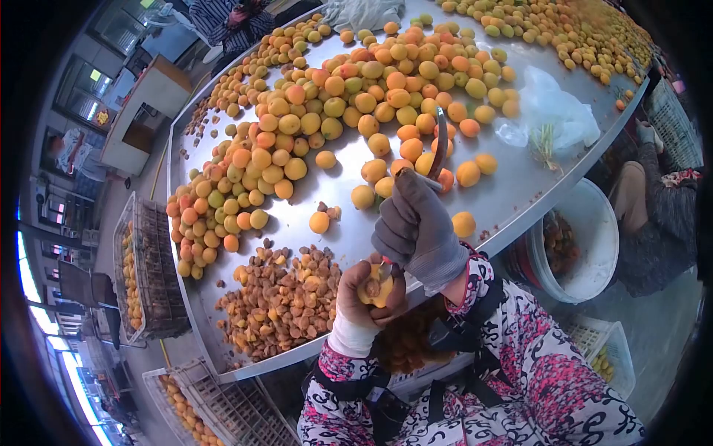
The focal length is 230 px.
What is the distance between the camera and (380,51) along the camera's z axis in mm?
395

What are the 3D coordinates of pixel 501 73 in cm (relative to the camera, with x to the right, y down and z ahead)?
(32.4, -37.3, 37.8)

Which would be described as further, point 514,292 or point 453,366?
point 453,366

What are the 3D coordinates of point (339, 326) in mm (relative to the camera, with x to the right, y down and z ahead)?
(-35, 126, 275)

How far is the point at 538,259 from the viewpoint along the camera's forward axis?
391 millimetres

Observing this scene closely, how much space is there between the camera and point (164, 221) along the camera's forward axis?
638 mm

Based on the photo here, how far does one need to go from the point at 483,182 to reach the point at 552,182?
162 millimetres

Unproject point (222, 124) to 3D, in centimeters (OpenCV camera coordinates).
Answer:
(-50.0, -36.0, 61.8)

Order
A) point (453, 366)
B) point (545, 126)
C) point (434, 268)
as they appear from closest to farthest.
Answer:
point (434, 268), point (545, 126), point (453, 366)

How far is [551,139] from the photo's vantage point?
338mm

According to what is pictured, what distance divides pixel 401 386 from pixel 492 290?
0.42 metres

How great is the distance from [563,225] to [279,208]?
842 mm

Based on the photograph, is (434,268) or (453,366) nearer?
(434,268)

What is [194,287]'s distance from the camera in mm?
497

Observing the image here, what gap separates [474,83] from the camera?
384mm

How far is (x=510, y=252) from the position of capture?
581 millimetres

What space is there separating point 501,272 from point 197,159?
1.14 m

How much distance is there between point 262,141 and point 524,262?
2.255 ft

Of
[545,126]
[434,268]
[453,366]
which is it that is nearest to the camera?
[434,268]

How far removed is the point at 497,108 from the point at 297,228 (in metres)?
0.52

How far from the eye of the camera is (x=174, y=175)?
61.0cm

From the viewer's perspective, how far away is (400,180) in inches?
7.67
